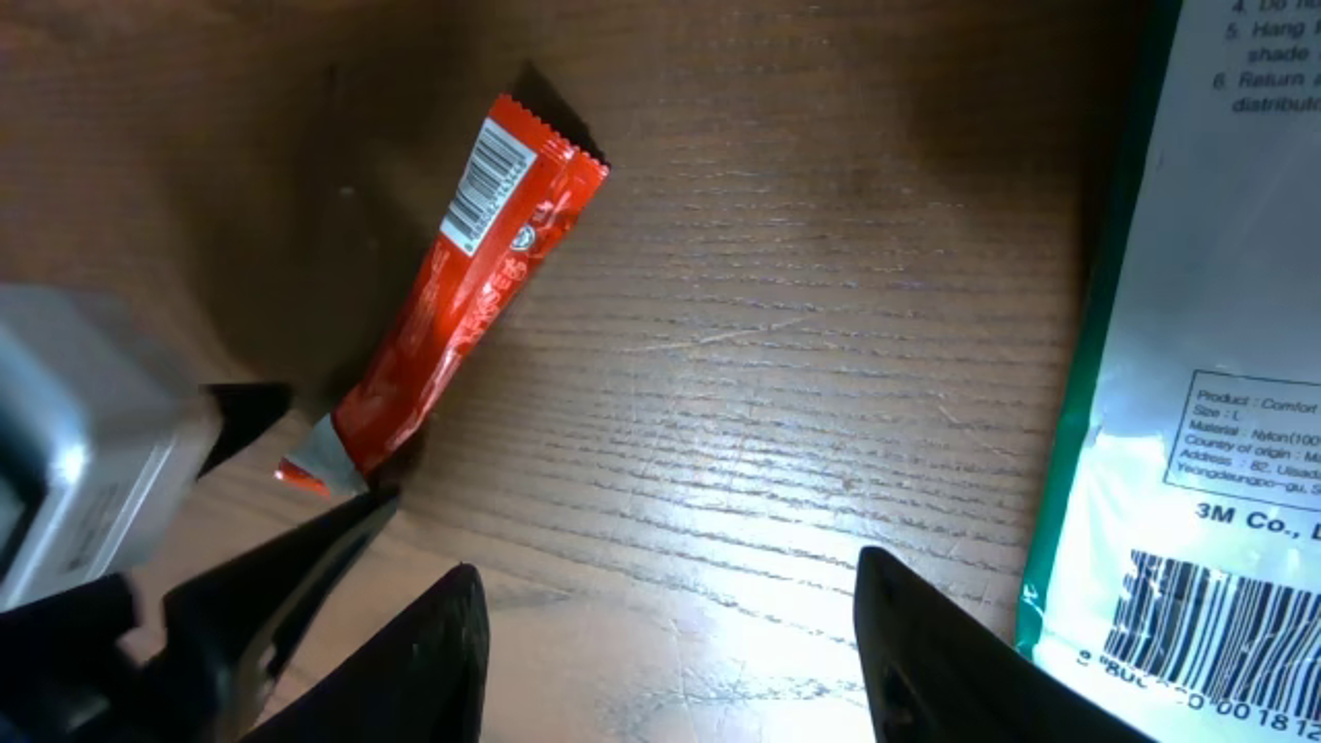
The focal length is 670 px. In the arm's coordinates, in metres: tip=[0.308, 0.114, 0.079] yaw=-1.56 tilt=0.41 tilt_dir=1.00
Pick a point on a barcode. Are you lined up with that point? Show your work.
Barcode: pixel (1218, 630)
Spot straight below the gripper: (773, 436)
Error right in the image ≈ 0.090 m
Error up in the image ≈ -0.019 m
Image right, in the arm's axes = (cos(yaw), sin(yaw)) = (cos(-1.56), sin(-1.56)) = (0.011, -1.000)
Image up, in the arm's axes = (-sin(yaw), cos(yaw)) = (1.000, 0.011)
Move = error right × image right + error up × image up = 0.090 × (0.011, -1.000) + (-0.019) × (1.000, 0.011) = (-0.018, -0.090) m
New position = tip + move = (0.308, 0.114) + (-0.018, -0.090) = (0.290, 0.024) m
Distance to move = √((-0.018)² + (-0.090)²) = 0.092 m
Lined up (within 0.02 m)? 0.092 ≥ 0.02, so no
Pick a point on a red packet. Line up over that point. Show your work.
Red packet: pixel (529, 184)
Spot straight below the gripper: (773, 436)
Error right in the image ≈ -0.062 m
Error up in the image ≈ 0.065 m
Image right, in the arm's axes = (cos(yaw), sin(yaw)) = (cos(-1.56), sin(-1.56)) = (0.011, -1.000)
Image up, in the arm's axes = (-sin(yaw), cos(yaw)) = (1.000, 0.011)
Move = error right × image right + error up × image up = -0.062 × (0.011, -1.000) + 0.065 × (1.000, 0.011) = (0.064, 0.063) m
New position = tip + move = (0.308, 0.114) + (0.064, 0.063) = (0.372, 0.177) m
Distance to move = √(0.064² + 0.063²) = 0.090 m
Already lined up (within 0.02 m)? 0.090 ≥ 0.02, so no
